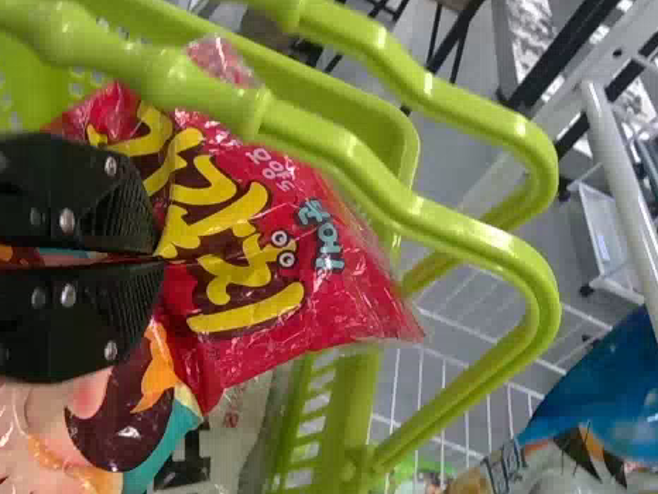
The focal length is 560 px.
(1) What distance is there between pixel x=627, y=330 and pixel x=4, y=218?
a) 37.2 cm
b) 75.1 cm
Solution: a)
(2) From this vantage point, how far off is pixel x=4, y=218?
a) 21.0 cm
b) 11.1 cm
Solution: b)
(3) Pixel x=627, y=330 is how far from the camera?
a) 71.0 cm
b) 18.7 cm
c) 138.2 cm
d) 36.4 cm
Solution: d)
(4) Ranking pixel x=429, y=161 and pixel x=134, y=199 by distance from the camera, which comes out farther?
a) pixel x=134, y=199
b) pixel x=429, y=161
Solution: b)
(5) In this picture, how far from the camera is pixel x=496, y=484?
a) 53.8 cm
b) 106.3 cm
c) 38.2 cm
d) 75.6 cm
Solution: c)
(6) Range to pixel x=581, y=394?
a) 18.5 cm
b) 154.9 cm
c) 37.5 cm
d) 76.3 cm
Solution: c)
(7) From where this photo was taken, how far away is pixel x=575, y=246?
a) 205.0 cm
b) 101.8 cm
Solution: a)
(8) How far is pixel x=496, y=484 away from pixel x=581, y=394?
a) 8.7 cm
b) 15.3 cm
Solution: a)
